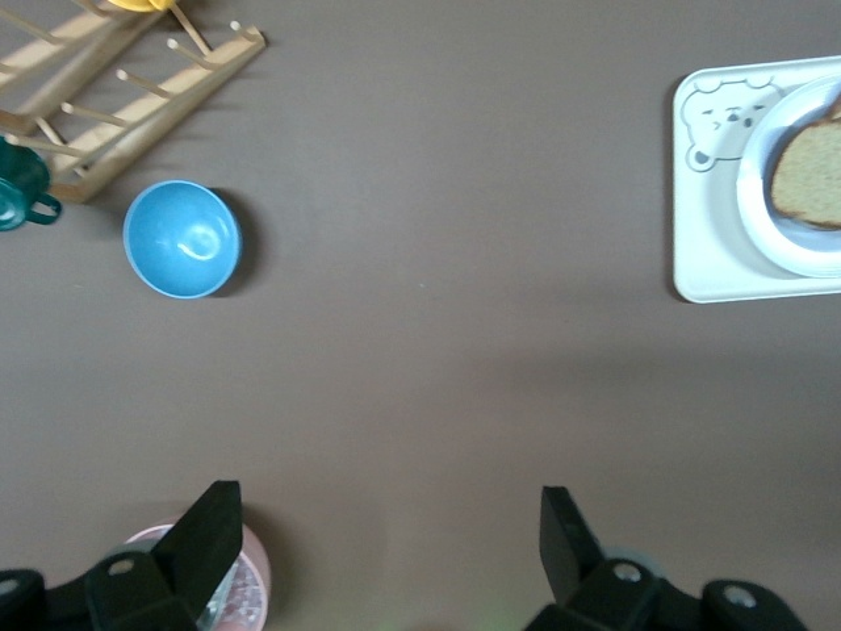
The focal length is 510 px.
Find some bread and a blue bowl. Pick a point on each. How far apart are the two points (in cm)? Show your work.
Bread: pixel (807, 176), depth ≈ 54.6 cm
Blue bowl: pixel (181, 239), depth ≈ 62.3 cm
Difference across the image ≈ 71.5 cm
Depth difference = 62.3 - 54.6 = 7.7 cm
Distance = √(difference across the image² + depth difference²) = √(71.5² + 7.7²) = 71.9 cm
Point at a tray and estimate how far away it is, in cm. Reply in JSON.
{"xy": [719, 101], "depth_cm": 58.4}
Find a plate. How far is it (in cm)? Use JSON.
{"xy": [807, 250], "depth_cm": 60.2}
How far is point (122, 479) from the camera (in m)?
0.695
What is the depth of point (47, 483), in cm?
70.1
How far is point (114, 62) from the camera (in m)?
0.614
